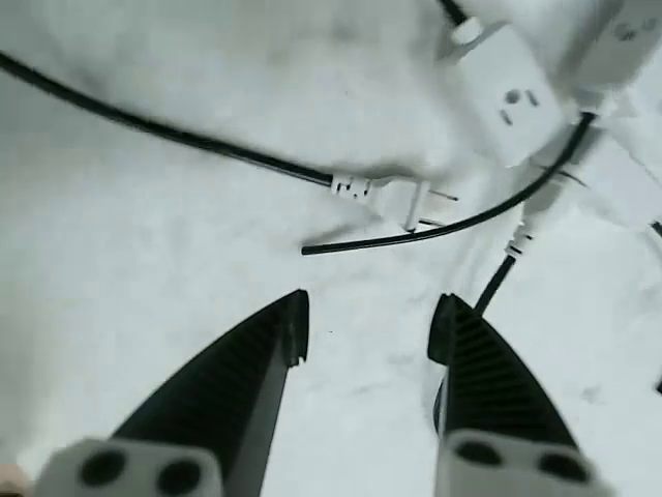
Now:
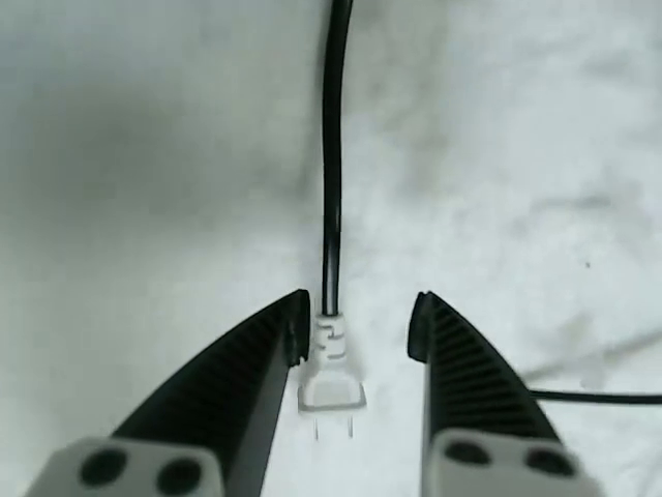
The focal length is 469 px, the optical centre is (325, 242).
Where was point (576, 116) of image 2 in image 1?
out of view
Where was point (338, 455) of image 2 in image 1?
[139, 280]
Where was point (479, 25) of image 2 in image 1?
out of view
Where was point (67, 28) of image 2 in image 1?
out of view
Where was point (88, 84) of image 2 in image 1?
out of view
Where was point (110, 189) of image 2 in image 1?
out of view
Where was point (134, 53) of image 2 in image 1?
out of view
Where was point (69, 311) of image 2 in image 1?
out of view
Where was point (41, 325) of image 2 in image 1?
out of view
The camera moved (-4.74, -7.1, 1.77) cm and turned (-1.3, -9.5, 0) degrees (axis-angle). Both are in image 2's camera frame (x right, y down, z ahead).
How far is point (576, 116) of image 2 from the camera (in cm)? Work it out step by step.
In image 1: out of view, so can't triangulate
Depth ≈ 14.0 cm
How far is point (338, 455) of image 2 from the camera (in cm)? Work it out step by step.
In image 1: (139, 280)
Lens distortion: small
Corrected for the turn = (139, 280) rotated by (1.3, 9.5, 0) degrees = (224, 268)
Shift in y = 268 - 455 = -187 px
Pixels from centre = 268 - 242 = 26 px
Depth = (focal length · move down - pixels from centre · move ahead) / shift = (469 · (-7.1) - 26 · 1.77) / (-187) = (-3329.9 - 46.02) / (-187) = -3375.92 / (-187) = 18.1 cm
